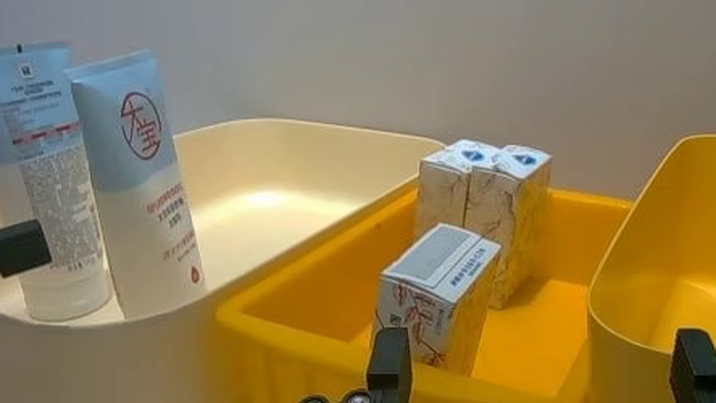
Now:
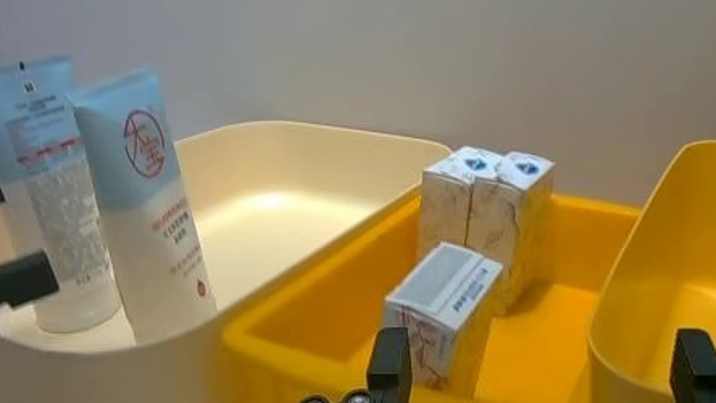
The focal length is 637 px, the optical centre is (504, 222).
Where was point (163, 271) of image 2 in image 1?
[157, 255]
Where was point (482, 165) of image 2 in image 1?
[480, 156]
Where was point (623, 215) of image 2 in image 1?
[616, 207]
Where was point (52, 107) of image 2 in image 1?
[49, 91]
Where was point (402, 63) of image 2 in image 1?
[400, 61]
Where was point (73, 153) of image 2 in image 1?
[68, 138]
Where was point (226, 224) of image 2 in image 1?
[221, 221]
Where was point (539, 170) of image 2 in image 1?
[536, 161]
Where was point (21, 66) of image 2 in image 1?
[19, 49]
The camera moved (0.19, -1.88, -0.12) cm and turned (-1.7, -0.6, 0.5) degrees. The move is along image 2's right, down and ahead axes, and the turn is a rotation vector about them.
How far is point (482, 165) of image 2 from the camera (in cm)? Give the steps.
Same point in image 1: (480, 156)
Lens distortion: small
With the camera's turn undone = (480, 156) rotated by (1.7, 0.6, -0.5) degrees = (486, 137)
Parallax in y = 137 - 165 = -28 px
Pixels from centre = 137 - 222 = -85 px
Depth = (focal length * move down - pixels from centre * move ahead) / parallax = (637 * (-1.88) - (-85) * (-0.12)) / (-28) = (-1197.56 - 10.2) / (-28) = -1207.76 / (-28) = 43.1 cm
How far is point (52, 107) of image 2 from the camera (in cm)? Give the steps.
Same point in image 1: (49, 91)
Lens distortion: small
With the camera's turn undone = (49, 91) rotated by (1.7, 0.6, -0.5) degrees = (55, 76)
Parallax in y = 76 - 107 = -31 px
Pixels from centre = 76 - 222 = -146 px
Depth = (focal length * move down - pixels from centre * move ahead) / parallax = (637 * (-1.88) - (-146) * (-0.12)) / (-31) = (-1197.56 - 17.52) / (-31) = -1215.08 / (-31) = 39.2 cm
